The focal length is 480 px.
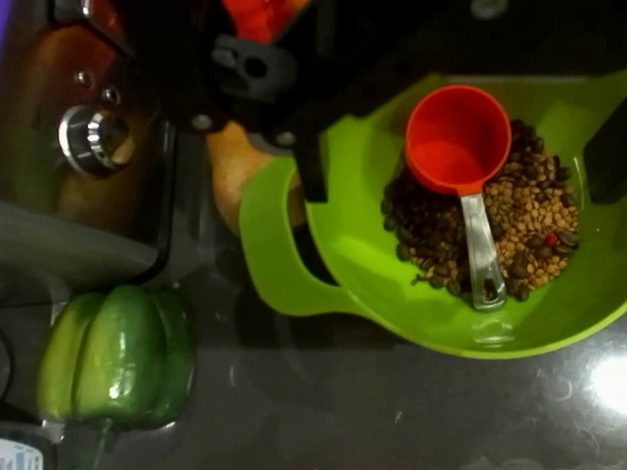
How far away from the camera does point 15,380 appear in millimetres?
383

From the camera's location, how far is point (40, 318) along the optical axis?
0.393 meters

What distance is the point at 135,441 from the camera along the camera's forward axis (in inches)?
14.34

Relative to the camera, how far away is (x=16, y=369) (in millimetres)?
384

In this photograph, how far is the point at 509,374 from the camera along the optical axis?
12.61 inches

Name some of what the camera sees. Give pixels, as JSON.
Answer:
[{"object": "orange-red measuring spoon", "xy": [457, 140]}, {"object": "ribbed green bell pepper", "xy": [117, 360]}]
